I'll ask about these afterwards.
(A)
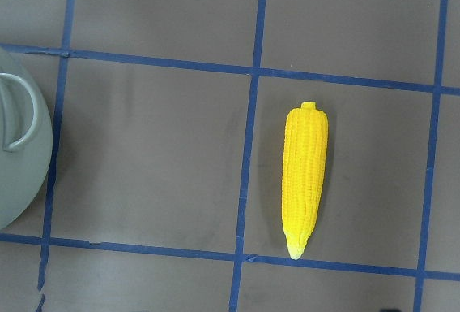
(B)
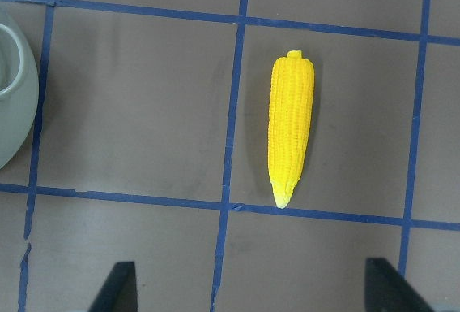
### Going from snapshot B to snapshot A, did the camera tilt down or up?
up

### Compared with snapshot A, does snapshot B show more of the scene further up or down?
down

